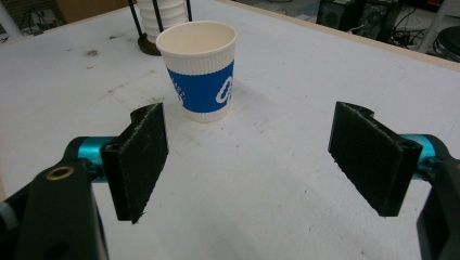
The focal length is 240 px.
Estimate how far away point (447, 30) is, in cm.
89.2
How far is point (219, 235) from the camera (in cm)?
18.2
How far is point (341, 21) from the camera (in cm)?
145.1
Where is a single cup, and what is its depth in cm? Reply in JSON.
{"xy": [201, 69], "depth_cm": 21.7}
